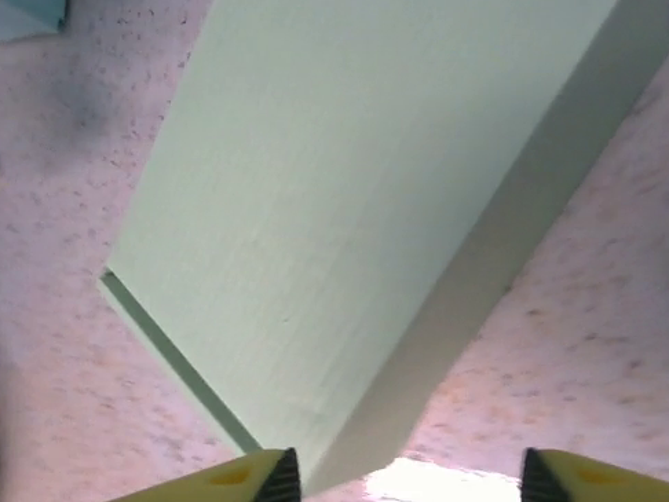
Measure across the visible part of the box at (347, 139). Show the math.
Actual span ~ 11.0 cm
Opposite edges: (198, 41), (528, 259)
Span in pixels = sqrt((528 - 198)**2 + (259 - 41)**2) = 396 px
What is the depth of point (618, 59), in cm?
11.3
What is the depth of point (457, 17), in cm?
11.1
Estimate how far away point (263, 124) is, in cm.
14.0
